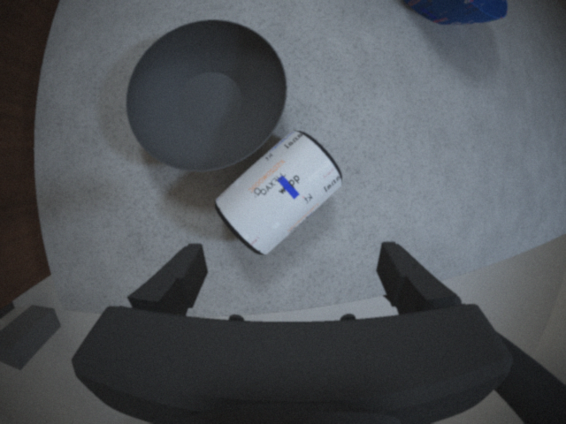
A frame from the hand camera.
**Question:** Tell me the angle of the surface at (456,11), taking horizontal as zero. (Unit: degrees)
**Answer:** 76 degrees.

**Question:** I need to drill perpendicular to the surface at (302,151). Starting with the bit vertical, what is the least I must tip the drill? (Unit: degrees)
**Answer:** 29 degrees.

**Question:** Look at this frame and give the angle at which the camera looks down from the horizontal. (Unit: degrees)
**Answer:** 77 degrees.

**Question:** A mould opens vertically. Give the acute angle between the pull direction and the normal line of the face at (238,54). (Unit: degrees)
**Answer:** 42 degrees.

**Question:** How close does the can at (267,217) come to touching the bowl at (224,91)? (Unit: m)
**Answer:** 0.01 meters.

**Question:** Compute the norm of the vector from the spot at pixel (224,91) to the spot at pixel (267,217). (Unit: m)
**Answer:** 0.15 meters.

